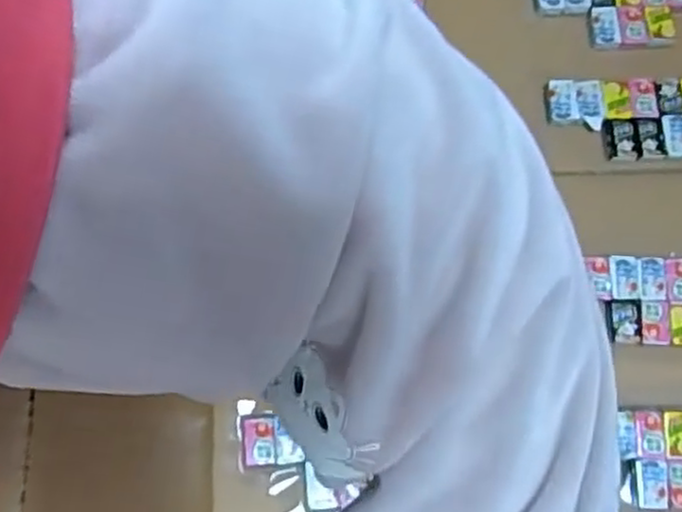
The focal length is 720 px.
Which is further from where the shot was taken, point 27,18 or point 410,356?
point 410,356

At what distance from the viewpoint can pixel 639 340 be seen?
0.42m

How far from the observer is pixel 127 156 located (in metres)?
0.11

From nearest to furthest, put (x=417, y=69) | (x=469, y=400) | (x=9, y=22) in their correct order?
(x=9, y=22) < (x=417, y=69) < (x=469, y=400)

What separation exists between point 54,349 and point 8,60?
0.05 metres

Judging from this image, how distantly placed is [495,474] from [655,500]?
0.27 metres

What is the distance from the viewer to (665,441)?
0.40 m

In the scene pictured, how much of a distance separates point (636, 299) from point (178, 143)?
375 mm

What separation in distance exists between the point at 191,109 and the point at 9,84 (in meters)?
0.03

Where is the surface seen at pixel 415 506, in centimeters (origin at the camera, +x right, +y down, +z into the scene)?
(2.0, 6.8, 19.4)

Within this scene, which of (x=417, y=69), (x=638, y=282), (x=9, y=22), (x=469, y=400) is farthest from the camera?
(x=638, y=282)

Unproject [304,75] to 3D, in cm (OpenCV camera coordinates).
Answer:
(-0.6, -3.2, 12.7)

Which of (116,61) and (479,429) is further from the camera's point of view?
(479,429)

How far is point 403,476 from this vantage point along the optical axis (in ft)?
0.62

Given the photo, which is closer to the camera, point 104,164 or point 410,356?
point 104,164

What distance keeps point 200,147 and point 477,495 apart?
119 mm

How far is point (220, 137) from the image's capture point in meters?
0.12

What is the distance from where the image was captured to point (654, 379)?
0.42 m

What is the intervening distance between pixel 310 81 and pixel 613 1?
1.317 ft

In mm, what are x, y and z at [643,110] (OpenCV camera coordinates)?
(186, -89, 438)

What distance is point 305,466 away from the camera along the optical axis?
404mm

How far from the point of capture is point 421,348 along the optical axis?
16.1 cm

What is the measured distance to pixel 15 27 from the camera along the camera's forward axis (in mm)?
100
